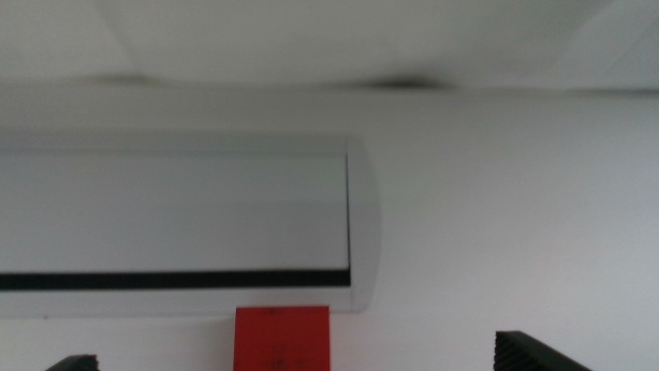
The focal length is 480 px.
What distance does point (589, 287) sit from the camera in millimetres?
312

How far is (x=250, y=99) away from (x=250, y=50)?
0.048 m

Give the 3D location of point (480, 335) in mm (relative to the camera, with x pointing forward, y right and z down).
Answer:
(309, 96, 95)

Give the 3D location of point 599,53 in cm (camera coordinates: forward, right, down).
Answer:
(31.5, 17.4, -8.6)

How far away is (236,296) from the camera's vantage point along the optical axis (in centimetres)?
31.5

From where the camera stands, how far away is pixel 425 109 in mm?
357

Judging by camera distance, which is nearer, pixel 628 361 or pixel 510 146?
pixel 628 361

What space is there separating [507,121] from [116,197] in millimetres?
280

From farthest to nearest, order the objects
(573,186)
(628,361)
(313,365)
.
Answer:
(573,186), (628,361), (313,365)

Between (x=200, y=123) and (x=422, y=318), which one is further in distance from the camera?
(x=200, y=123)

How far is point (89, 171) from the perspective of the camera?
34.0cm

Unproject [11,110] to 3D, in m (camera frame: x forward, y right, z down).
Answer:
(0.352, -0.229, -0.054)

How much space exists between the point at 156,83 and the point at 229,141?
68mm

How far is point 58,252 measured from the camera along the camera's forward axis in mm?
322

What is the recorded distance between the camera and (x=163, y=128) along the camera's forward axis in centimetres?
35.2

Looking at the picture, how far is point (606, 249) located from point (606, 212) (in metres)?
0.025

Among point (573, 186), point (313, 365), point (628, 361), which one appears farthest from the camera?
point (573, 186)

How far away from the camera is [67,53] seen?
317mm

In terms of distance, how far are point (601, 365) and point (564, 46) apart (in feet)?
0.661

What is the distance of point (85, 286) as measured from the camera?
318 mm

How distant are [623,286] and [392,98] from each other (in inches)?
7.80

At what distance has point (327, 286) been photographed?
31.9 centimetres

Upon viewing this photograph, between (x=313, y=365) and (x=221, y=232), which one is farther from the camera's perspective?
(x=221, y=232)
